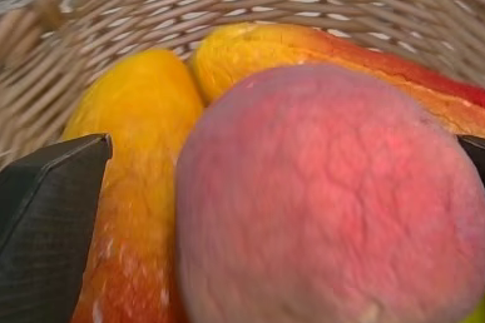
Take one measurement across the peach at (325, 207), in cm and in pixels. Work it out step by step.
Physical size: about 5.7 cm
Edge pixels: (177, 244), (475, 170)
Size in the image = sqrt((475 - 177)^2 + (244 - 170)^2) = 307 px
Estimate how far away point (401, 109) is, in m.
0.09
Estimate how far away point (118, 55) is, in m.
0.21
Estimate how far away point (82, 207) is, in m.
0.08
